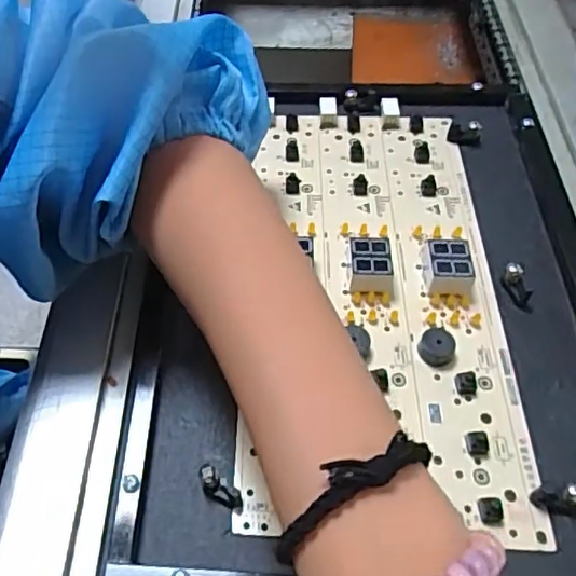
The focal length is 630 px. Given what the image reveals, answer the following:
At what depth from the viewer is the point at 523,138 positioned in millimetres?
405

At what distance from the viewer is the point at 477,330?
1.092 feet

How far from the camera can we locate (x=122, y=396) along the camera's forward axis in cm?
30.3

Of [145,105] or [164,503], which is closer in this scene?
[145,105]

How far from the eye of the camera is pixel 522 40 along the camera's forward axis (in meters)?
0.453

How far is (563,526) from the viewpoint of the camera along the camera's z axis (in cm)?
28.6

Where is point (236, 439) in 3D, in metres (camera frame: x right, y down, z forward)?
(-0.024, 0.068, 0.295)

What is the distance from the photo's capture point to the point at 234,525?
11.00 inches

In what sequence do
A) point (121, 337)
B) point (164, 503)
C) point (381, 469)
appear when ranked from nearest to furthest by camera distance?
point (381, 469)
point (164, 503)
point (121, 337)

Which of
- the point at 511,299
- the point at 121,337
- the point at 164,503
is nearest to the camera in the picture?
the point at 164,503

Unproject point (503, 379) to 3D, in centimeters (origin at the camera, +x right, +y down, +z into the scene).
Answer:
(10.2, 4.2, 32.0)

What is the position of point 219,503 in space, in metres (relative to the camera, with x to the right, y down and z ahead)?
(-0.030, 0.091, 0.282)

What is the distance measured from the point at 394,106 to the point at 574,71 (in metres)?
0.121

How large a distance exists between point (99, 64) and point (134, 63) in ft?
0.042

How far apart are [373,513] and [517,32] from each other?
39.3 centimetres

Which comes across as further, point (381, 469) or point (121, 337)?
point (121, 337)

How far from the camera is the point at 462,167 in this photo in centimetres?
39.6

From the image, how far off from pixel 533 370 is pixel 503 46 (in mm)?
273

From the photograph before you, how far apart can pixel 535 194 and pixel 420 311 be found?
113 mm

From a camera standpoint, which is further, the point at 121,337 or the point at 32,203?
the point at 121,337

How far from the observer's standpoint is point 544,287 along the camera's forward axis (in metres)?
0.346

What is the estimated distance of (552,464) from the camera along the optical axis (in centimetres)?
29.8

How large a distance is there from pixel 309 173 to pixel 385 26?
0.337 m
